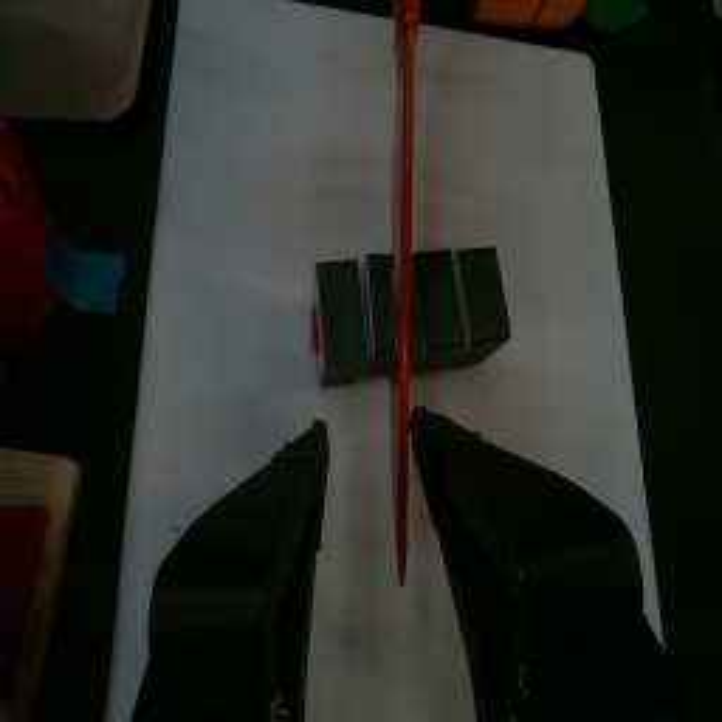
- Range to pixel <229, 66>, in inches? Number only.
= 10.2
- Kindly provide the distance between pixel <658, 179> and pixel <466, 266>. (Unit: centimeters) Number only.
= 17.6
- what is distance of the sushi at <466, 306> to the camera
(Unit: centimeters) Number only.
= 21.7
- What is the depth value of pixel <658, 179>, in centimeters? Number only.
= 29.3
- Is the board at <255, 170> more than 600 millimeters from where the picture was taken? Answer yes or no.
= no
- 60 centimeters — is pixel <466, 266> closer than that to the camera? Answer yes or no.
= yes
